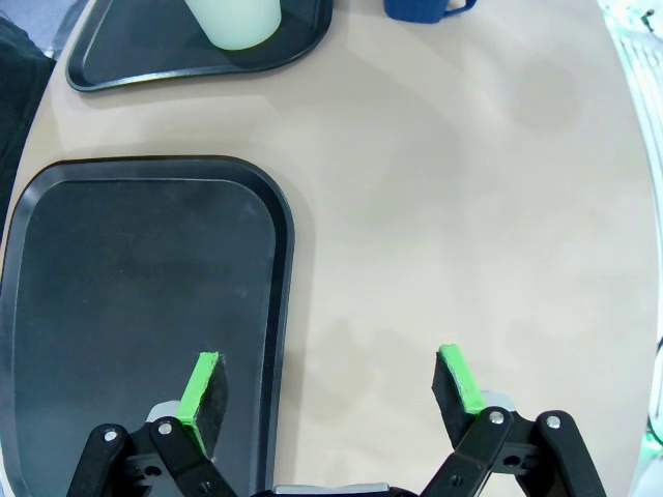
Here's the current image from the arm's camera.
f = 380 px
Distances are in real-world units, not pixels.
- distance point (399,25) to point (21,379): 45.1 centimeters
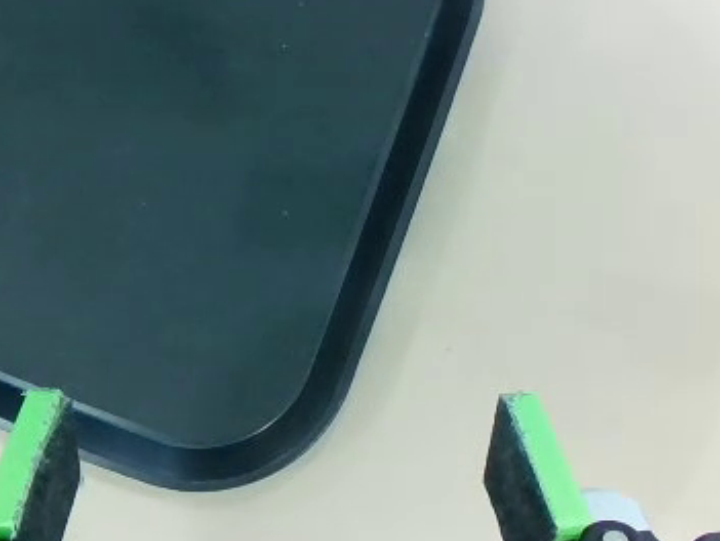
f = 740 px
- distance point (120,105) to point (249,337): 10.2 centimeters
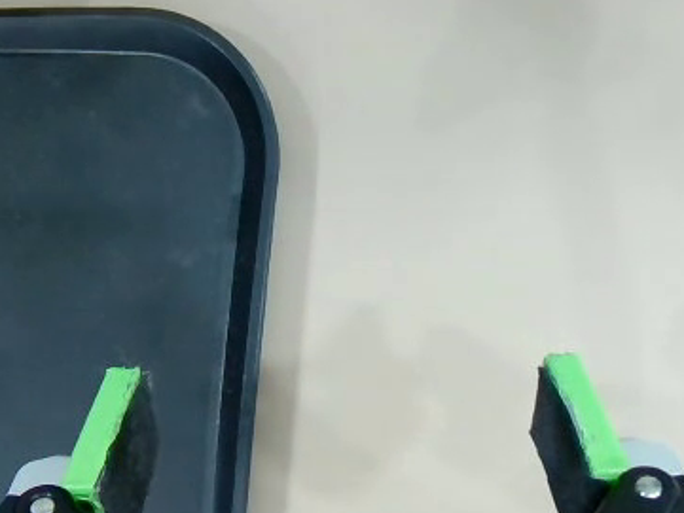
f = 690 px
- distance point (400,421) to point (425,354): 2.5 centimeters
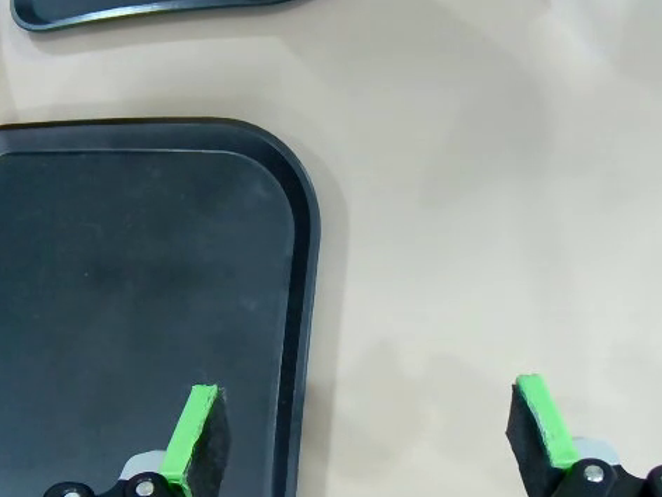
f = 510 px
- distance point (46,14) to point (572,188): 36.2 centimeters
